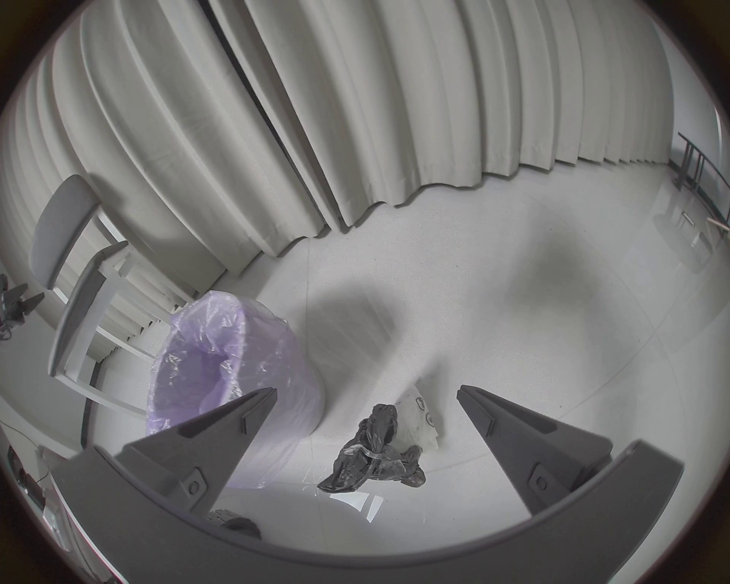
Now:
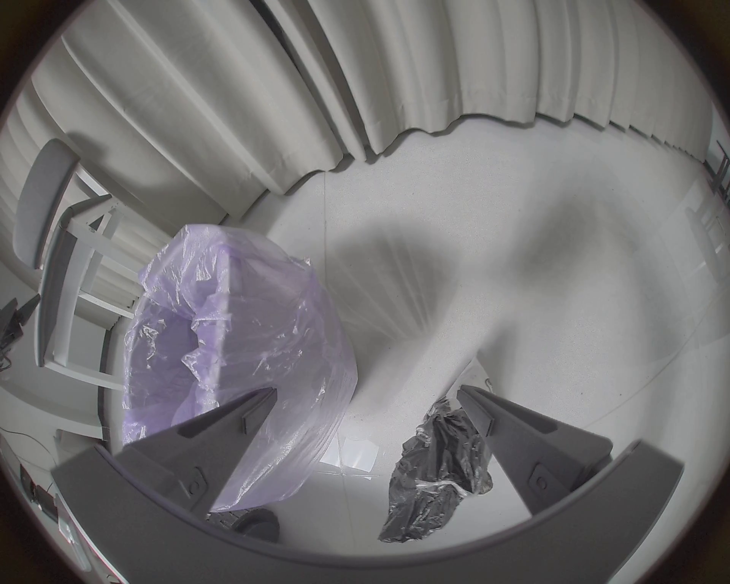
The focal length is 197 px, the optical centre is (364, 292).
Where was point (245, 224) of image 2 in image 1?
[242, 280]
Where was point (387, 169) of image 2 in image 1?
[357, 238]
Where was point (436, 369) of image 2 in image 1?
[386, 395]
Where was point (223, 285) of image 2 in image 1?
[242, 331]
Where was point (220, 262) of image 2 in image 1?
[239, 318]
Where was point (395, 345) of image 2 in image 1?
[356, 378]
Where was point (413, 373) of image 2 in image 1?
[369, 399]
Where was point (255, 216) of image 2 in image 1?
[251, 273]
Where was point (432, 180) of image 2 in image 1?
[391, 246]
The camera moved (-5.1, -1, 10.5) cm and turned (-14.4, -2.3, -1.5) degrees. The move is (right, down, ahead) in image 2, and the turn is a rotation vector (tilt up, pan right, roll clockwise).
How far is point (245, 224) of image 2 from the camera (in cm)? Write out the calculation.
Match in image 1: (242, 280)
Lens distortion: too large to triangulate
Estimated depth: about 59.3 cm
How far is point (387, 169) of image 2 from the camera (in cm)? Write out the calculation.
Match in image 1: (357, 238)
Lens distortion: too large to triangulate
Estimated depth: about 45.5 cm
